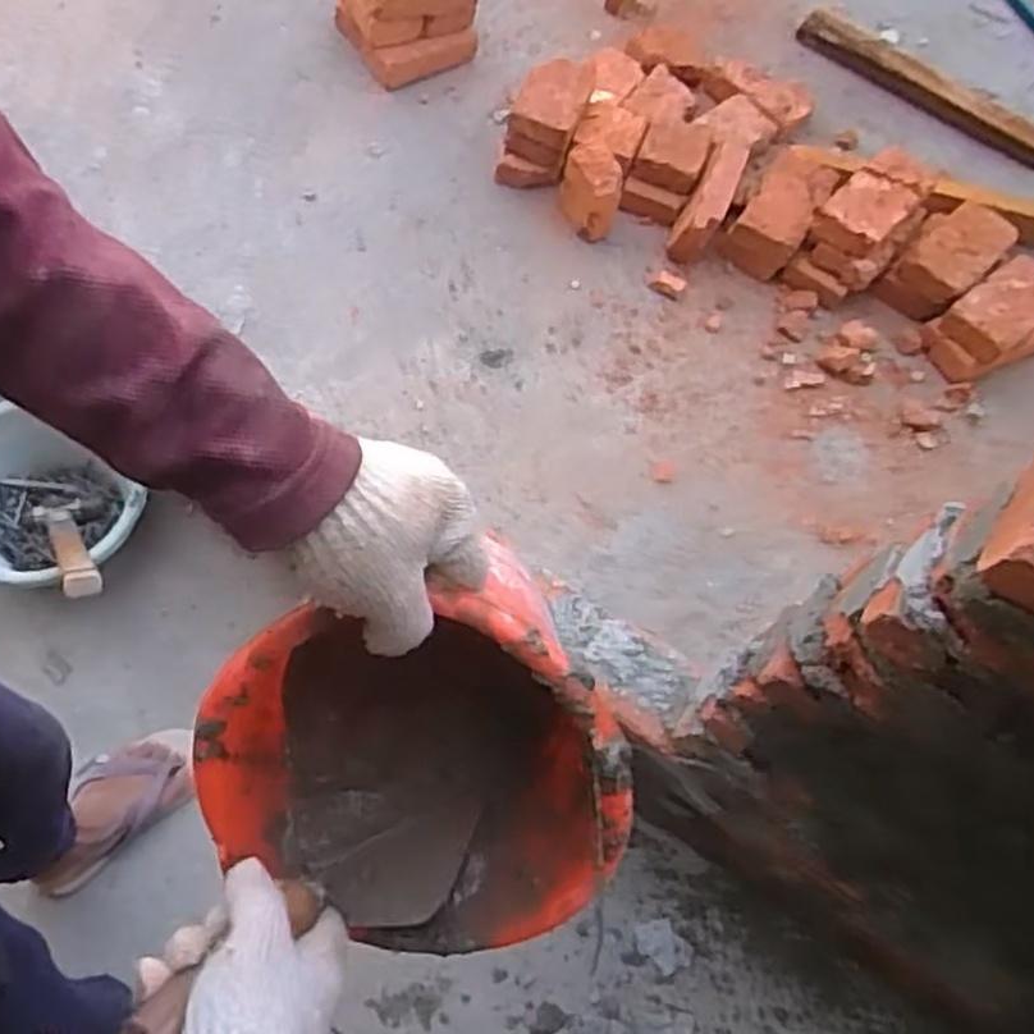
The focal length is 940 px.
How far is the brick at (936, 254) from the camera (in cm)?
156.1
